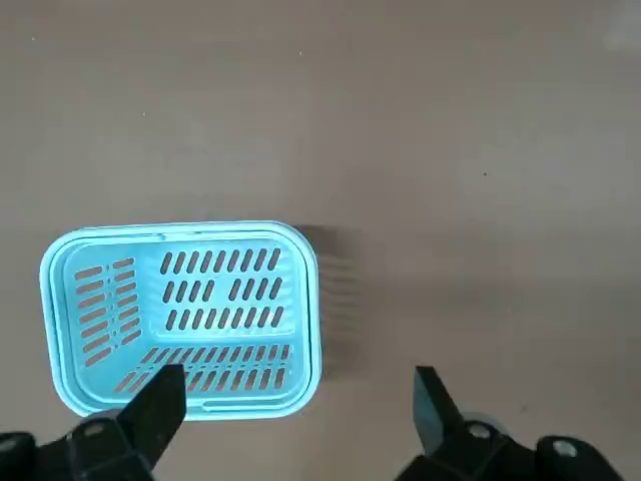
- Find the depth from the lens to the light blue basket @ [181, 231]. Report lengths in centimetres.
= 43.8
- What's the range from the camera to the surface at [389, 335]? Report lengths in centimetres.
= 63.3
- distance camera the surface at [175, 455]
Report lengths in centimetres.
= 66.6
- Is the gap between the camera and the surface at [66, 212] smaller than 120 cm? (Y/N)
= Y
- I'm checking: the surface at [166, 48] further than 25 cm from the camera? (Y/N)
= Y
